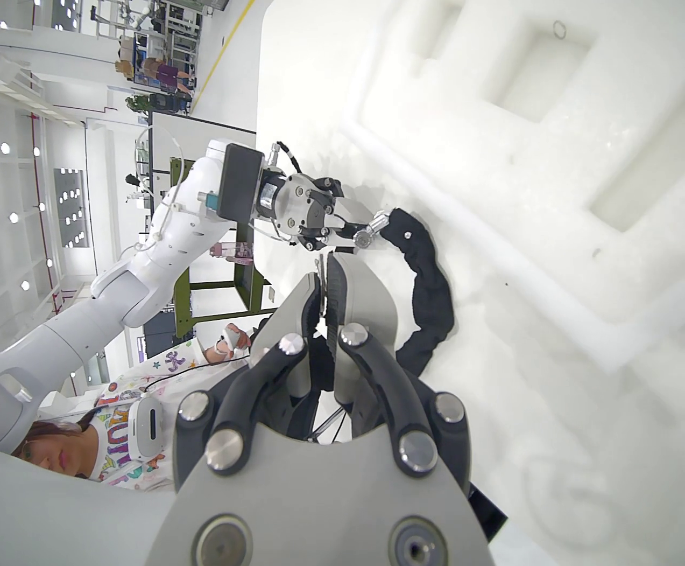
Q1. So how far away from us is the spot at pixel (87, 57) in this picture? Use cm.
A1. about 388.0 centimetres

Q2. Which lies at the greater depth: the spot at pixel (532, 493) or the spot at pixel (96, 212)?
A2. the spot at pixel (96, 212)

Q3. Say the depth of the spot at pixel (390, 85). Use cm.
A3. about 21.9 centimetres

Q4. please estimate depth for the spot at pixel (240, 139)
Use cm.
A4. about 175.7 centimetres

